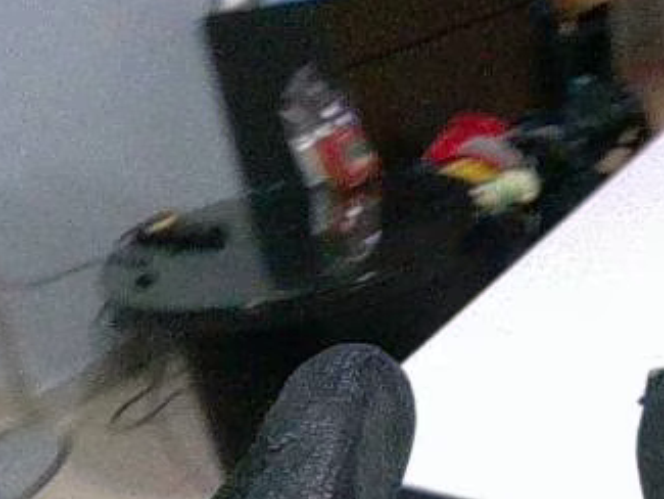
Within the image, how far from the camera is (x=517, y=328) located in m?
0.469

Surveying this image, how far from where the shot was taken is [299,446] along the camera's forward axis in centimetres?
7.4

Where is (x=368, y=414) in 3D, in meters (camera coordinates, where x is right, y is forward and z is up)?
(0.004, 0.080, -0.016)

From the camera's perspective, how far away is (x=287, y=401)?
0.084 meters

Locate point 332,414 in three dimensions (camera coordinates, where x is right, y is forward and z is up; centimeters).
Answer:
(0.0, 7.8, -1.5)

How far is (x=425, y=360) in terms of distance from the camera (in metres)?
0.458

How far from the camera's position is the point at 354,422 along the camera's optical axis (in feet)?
0.253

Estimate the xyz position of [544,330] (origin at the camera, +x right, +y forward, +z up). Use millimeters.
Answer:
(119, 459, -45)

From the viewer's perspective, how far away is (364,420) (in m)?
0.078

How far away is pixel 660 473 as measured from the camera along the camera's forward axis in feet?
0.286

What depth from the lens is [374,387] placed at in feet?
0.283

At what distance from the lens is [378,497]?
0.256 feet
